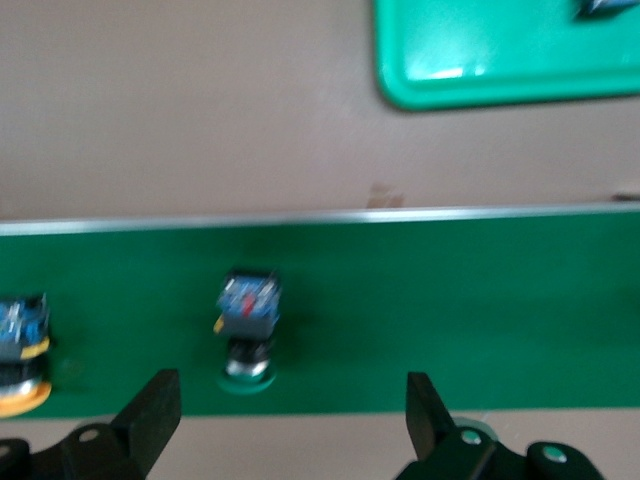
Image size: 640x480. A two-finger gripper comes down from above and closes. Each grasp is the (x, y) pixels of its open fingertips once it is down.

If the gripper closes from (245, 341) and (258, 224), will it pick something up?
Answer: No

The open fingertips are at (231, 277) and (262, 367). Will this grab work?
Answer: No

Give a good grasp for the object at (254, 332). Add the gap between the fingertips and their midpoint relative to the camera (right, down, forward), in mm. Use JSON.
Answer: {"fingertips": [[198, 315], [295, 331]], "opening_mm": 69, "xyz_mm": [-52, 57, 268]}

